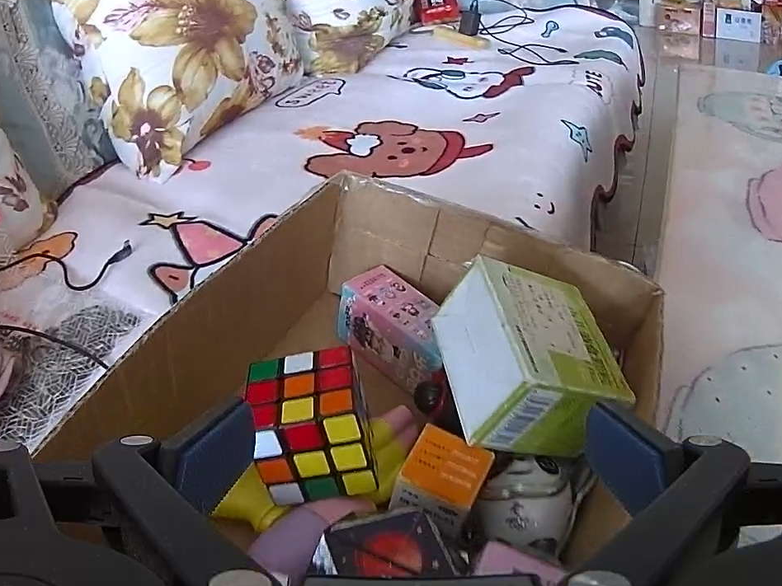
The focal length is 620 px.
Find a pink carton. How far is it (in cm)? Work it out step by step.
Pixel: (383, 314)
Endpoints: (369, 364), (423, 294)
Size in the image = √((423 − 369)² + (364 − 294)²) = 88 px
Physical size ≈ 5.5 cm
Distance from the camera = focal length × physical size ÷ size in the image = 620 × 5.5 ÷ 88 = 38.8 cm
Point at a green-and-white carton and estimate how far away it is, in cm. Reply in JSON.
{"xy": [525, 363], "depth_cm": 25.0}
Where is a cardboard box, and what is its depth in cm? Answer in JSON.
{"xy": [525, 240], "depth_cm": 35.8}
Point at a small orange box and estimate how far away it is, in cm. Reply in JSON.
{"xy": [442, 466], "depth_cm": 25.6}
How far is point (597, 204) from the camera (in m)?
1.00
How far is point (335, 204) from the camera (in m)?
0.38
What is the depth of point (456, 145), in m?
0.95
